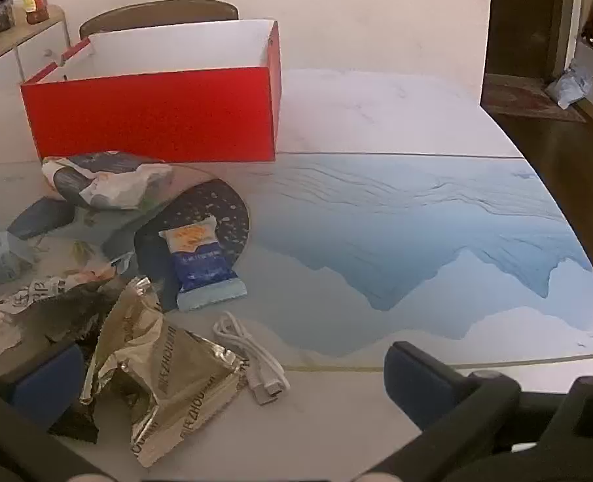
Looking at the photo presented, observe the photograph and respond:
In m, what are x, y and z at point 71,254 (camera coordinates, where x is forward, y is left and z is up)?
(0.398, 0.197, -0.012)

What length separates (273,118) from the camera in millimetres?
492

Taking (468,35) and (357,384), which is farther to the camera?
(468,35)

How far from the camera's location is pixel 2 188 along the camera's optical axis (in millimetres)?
497

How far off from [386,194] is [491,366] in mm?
213

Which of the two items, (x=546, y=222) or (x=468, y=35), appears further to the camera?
(x=468, y=35)

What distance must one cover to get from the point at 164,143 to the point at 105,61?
0.254 meters

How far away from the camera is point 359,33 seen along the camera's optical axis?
133.9cm

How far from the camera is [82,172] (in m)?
0.424

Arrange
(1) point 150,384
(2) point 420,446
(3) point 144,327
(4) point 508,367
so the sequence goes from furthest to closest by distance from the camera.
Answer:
(4) point 508,367 → (3) point 144,327 → (1) point 150,384 → (2) point 420,446

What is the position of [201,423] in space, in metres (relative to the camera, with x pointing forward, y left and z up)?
(0.272, 0.054, -0.109)

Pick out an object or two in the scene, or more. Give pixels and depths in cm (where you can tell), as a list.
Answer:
- crumpled foil wrapper [162,374]: 25.8 cm
- white cable [253,361]

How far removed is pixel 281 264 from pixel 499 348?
7.14 inches

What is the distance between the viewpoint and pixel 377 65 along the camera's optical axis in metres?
1.396

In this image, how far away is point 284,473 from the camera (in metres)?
0.251

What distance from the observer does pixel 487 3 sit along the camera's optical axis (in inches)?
49.47

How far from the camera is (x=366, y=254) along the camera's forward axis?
0.401m

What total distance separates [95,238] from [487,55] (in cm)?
310.3
